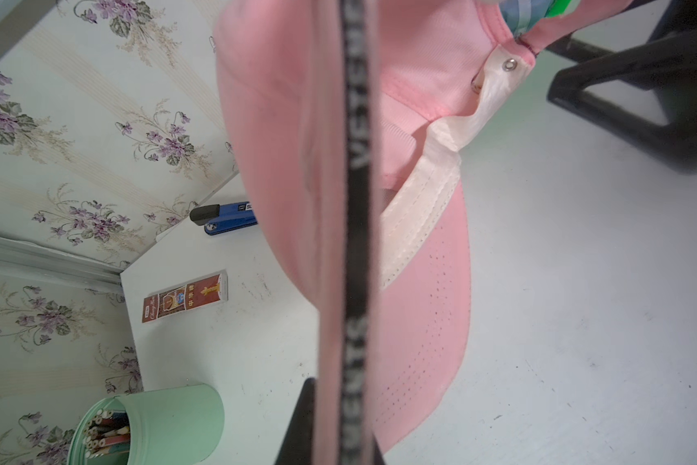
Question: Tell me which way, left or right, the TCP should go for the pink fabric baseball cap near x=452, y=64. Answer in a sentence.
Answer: Pretty sure it's right.

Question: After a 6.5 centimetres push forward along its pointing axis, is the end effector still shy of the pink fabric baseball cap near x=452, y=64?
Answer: yes

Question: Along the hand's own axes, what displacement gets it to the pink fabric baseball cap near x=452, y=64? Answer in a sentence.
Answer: It's 7.8 centimetres to the right, 9.9 centimetres up and 14.2 centimetres forward in the gripper's frame.

